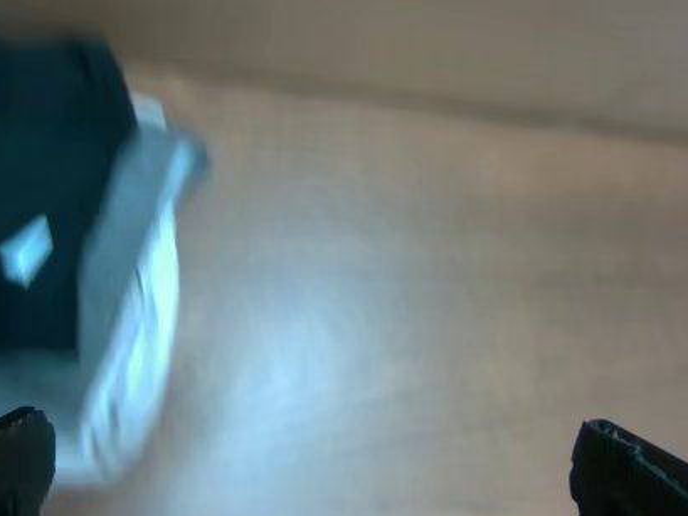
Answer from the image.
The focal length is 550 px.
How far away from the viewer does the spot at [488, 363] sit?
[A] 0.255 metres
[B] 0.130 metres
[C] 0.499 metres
[C]
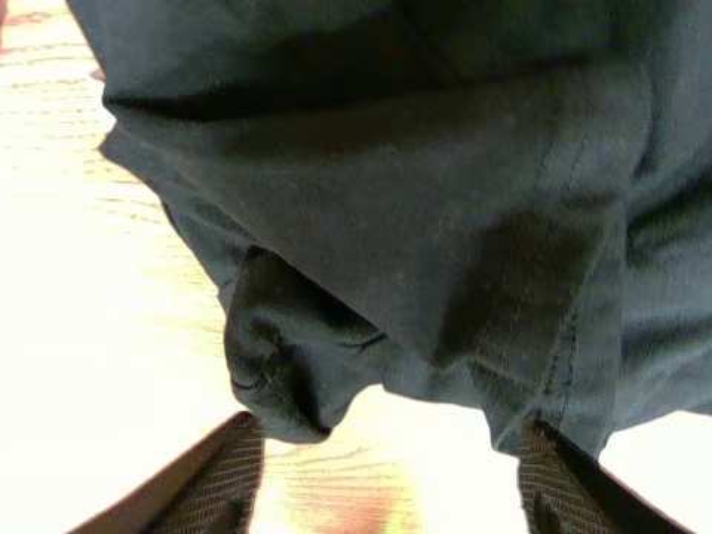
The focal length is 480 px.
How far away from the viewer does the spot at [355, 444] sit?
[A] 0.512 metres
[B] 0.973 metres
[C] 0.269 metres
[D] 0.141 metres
[C]
